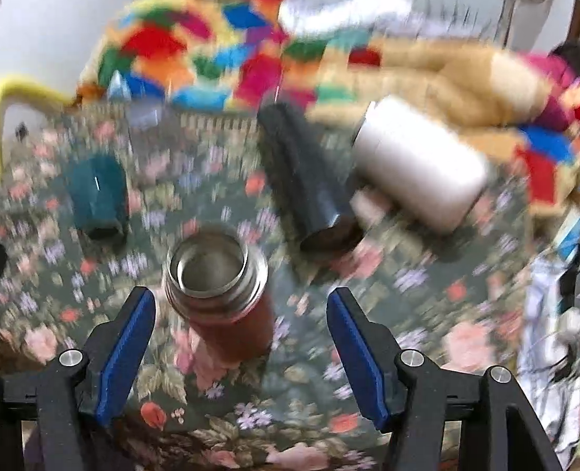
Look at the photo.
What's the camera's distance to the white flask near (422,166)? About 0.277m
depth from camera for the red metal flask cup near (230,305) About 0.163m
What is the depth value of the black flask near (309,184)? About 0.280m
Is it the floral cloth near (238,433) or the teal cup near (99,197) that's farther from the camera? The teal cup
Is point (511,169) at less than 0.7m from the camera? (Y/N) Y
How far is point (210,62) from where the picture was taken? About 0.730m
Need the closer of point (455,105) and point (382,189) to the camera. Point (382,189)
